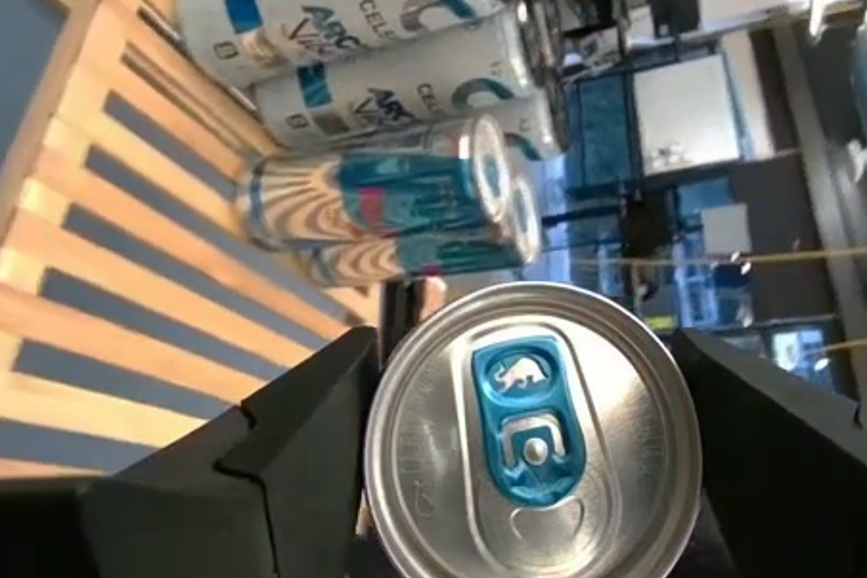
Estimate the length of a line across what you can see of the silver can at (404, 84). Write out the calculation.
Actual span ≈ 14.5 cm
Endpoints: (266, 125), (534, 47)
Apparent span = √((534 - 266)² + (125 - 47)²) = 279 px
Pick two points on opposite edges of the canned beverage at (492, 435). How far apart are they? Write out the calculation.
Actual span ≈ 5.0 cm
Endpoints: (366, 435), (699, 435)
Apparent span = 699 - 366 = 333 px
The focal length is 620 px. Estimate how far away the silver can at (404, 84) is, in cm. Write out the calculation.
Depth = focal length · actual span / apparent span = 620 · 14.5 / 279 = 32.2 cm
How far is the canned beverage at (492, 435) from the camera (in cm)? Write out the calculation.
Depth = focal length · actual span / apparent span = 620 · 5.0 / 333 = 9.3 cm
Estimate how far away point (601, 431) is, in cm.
9.5
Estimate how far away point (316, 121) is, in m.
0.33
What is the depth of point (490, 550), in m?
0.09
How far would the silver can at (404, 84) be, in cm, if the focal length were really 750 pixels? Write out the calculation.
Depth = focal length · actual span / apparent span = 750 · 14.5 / 279 = 39.0 cm
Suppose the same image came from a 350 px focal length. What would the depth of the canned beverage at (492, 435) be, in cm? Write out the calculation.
Depth = focal length · actual span / apparent span = 350 · 5.0 / 333 = 5.3 cm
